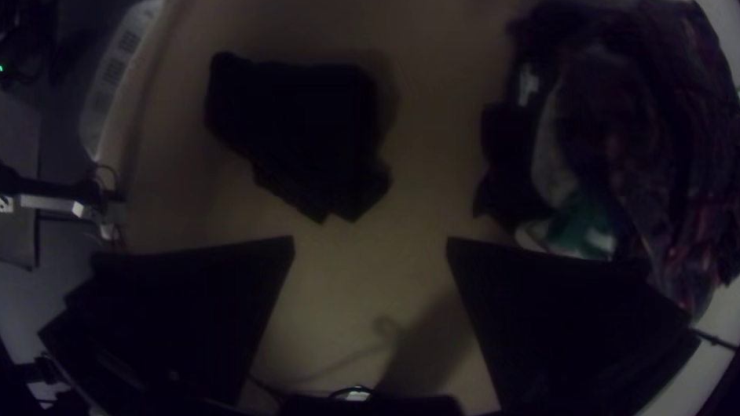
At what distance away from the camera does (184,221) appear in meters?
0.39

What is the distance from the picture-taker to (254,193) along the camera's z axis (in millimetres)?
361

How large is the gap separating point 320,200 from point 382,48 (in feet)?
0.73

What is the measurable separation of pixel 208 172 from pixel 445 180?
1.177ft

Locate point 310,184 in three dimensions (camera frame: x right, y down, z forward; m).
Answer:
(-0.073, -0.029, 0.329)

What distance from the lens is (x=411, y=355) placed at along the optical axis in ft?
1.04

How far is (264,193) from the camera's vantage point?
1.173 feet

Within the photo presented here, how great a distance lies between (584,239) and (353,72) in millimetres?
312

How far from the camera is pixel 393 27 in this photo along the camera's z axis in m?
0.32

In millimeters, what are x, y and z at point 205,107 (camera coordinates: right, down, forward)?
(-289, -165, 383)

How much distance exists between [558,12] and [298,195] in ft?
1.23

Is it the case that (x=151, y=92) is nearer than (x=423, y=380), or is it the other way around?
(x=423, y=380)

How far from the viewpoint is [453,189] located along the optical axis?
1.008ft

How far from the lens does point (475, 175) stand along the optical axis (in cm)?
30.2

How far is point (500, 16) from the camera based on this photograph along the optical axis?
0.942 feet

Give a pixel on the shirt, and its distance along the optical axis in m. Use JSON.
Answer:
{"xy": [302, 121], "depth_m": 0.325}

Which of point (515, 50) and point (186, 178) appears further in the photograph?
point (186, 178)

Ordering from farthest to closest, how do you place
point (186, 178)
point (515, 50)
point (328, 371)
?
point (186, 178)
point (328, 371)
point (515, 50)
